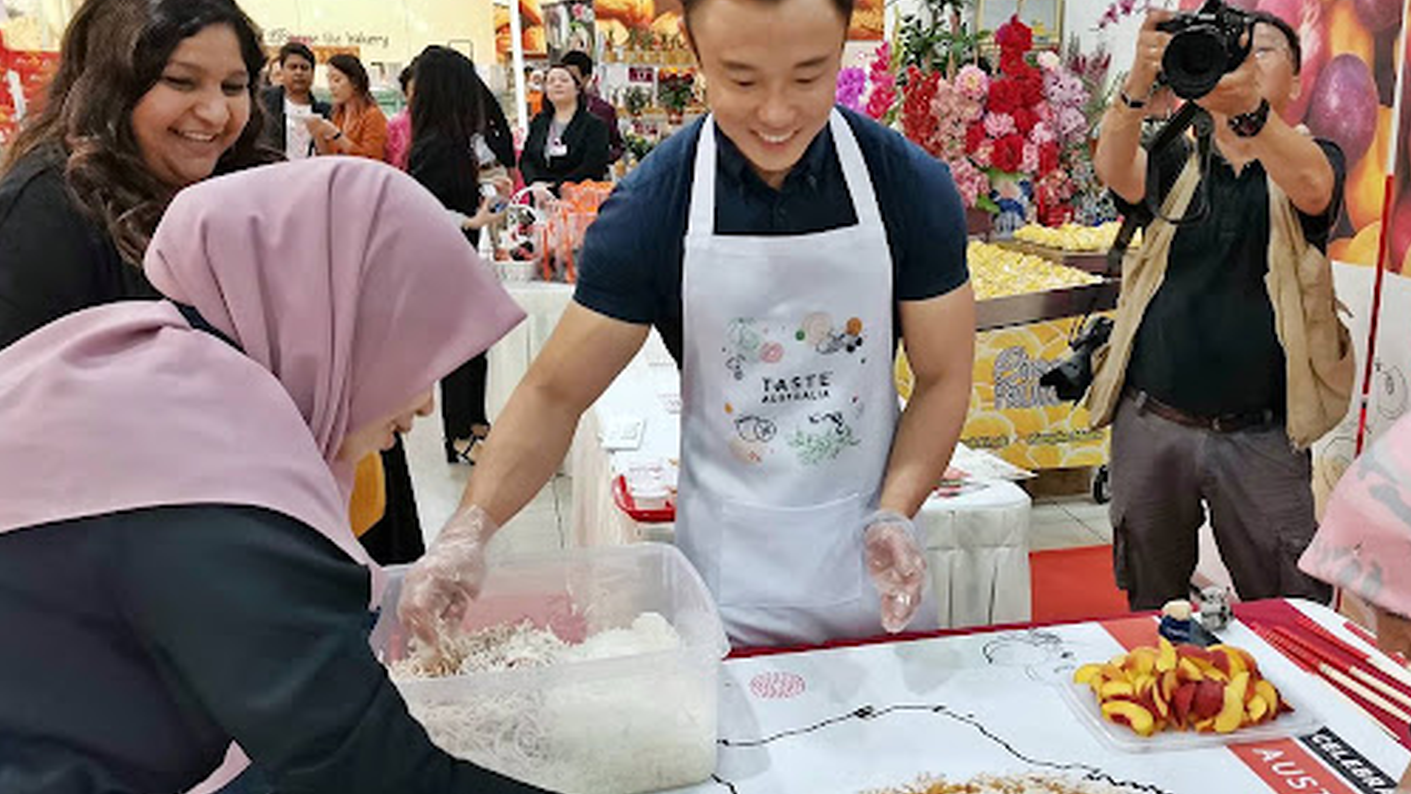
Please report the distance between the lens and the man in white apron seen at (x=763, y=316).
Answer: 90.4 in
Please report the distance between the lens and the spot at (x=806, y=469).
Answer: 92.6 in
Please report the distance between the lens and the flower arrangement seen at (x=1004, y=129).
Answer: 179.4 in
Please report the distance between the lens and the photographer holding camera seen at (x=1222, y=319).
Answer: 114.9 in
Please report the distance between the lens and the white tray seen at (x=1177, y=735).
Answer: 83.4 in
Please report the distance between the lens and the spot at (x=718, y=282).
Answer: 89.6 in
